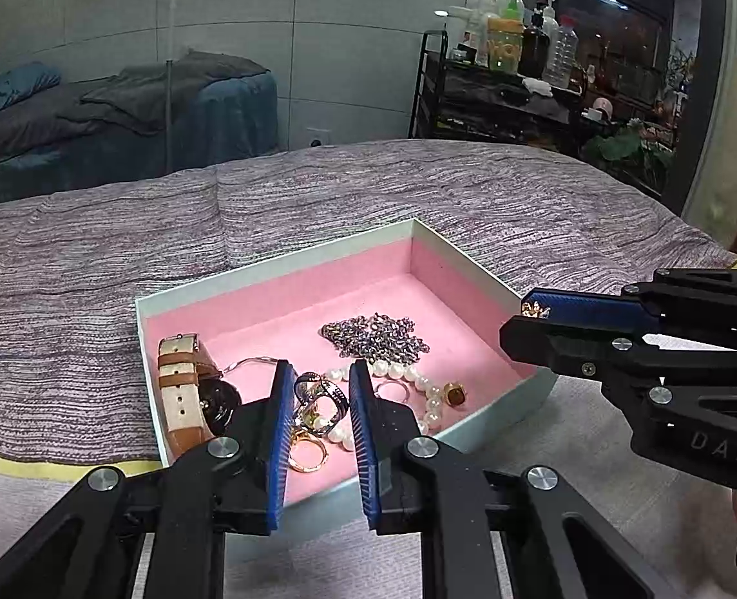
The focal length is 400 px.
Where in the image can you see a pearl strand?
(411,375)

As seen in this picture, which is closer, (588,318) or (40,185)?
(588,318)

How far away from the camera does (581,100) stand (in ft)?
2.362

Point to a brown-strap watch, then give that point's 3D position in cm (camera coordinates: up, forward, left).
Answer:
(181,388), at (-3.9, 15.2, 7.8)

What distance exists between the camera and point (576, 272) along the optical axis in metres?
0.313

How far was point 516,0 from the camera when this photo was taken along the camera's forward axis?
0.728 meters

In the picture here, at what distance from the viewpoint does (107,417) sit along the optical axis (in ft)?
0.607

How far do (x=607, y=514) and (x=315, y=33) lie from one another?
147.2 cm

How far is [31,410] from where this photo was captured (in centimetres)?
16.9

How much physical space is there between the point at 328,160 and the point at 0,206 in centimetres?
45.5

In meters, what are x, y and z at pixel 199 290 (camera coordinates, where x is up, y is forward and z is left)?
(0.004, 0.220, 0.100)

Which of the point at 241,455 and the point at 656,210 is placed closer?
the point at 241,455

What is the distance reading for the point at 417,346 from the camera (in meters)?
0.249

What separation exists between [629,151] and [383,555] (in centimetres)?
238.4

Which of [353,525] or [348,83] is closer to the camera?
[353,525]

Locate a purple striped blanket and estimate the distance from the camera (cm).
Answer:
(62, 272), 27.3 cm

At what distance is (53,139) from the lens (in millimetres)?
712

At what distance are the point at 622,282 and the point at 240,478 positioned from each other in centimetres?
35.3

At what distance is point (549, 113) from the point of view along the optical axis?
0.742 m

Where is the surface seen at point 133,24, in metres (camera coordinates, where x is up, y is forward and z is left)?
(1.130, 1.119, 0.936)

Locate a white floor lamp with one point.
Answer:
[171, 47]
